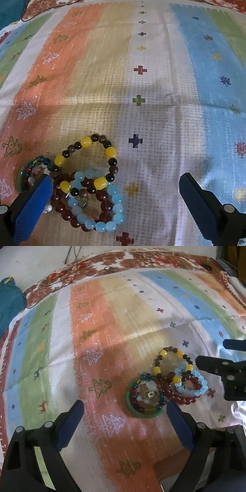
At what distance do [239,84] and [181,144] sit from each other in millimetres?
161

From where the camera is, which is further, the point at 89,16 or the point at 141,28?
the point at 89,16

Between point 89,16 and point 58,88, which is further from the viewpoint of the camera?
point 89,16

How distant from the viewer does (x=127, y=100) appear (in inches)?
8.40

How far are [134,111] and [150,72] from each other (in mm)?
74

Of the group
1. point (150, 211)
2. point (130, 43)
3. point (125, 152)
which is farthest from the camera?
point (130, 43)

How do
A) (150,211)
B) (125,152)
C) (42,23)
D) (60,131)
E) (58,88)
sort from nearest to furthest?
1. (150,211)
2. (125,152)
3. (60,131)
4. (58,88)
5. (42,23)

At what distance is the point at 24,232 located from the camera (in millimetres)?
58

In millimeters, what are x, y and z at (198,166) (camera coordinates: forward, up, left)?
(164, -48, -86)

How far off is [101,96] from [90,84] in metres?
0.034

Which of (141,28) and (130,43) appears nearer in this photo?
(130,43)

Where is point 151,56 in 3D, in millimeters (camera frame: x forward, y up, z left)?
(251, 113, -48)

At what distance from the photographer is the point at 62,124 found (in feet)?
0.695

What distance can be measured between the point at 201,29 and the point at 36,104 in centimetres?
38.1

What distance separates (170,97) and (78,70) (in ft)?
0.519

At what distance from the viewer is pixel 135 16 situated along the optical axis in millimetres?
335

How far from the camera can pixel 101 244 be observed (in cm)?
13.8

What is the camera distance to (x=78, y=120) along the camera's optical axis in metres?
0.211

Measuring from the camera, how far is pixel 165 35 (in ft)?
0.916

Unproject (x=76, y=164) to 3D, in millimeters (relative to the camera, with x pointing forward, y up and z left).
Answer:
(185, -51, 57)

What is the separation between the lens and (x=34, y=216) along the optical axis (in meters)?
0.073

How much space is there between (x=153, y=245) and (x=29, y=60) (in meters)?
0.410

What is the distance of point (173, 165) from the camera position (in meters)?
0.168
